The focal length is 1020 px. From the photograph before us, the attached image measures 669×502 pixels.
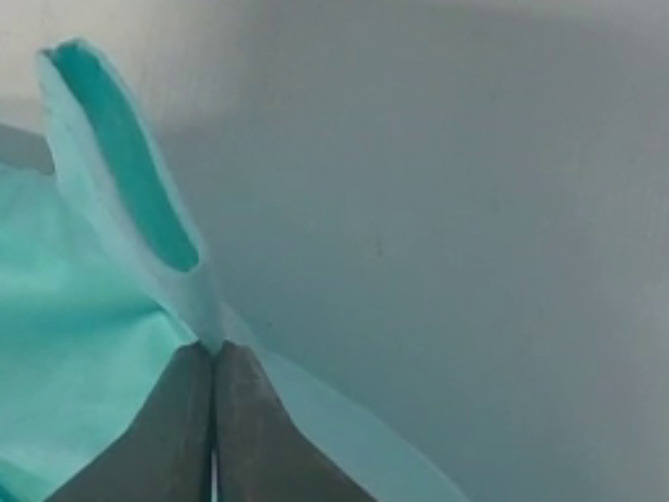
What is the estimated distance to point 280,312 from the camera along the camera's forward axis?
36.8 centimetres

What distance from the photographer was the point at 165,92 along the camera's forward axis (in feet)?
1.222

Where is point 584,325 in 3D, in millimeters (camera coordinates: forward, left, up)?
(330, -77, -23)

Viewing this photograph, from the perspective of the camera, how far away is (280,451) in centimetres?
10.1

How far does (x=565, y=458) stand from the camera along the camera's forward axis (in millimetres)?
338

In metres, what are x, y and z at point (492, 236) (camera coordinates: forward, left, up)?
(0.336, -0.050, 0.005)

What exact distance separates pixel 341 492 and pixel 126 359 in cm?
26.9

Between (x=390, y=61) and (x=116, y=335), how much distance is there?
133 millimetres

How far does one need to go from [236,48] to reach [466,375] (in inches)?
5.44

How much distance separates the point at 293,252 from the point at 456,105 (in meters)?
0.077

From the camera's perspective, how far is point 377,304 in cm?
35.4

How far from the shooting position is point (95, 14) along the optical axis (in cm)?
38.0

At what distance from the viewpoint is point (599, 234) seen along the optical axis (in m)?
0.324

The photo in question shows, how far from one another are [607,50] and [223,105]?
0.430 feet

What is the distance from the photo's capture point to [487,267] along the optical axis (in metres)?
0.338

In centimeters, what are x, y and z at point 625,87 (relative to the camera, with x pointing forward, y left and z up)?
(31.5, -8.6, 4.9)

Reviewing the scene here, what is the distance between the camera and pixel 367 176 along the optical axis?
0.349 m

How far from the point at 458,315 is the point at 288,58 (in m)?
0.105
